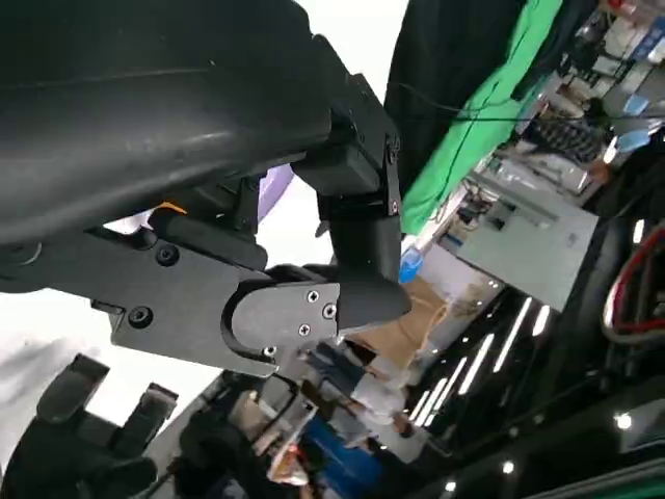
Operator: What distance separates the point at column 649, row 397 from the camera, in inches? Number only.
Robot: 79.4
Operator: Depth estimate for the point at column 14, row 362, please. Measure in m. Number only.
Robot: 0.295
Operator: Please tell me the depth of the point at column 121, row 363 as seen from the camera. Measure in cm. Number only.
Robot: 42.5
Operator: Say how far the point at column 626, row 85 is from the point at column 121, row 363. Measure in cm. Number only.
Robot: 117.8
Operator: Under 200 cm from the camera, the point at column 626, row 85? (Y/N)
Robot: Y
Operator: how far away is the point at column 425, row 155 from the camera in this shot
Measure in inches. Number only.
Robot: 31.8
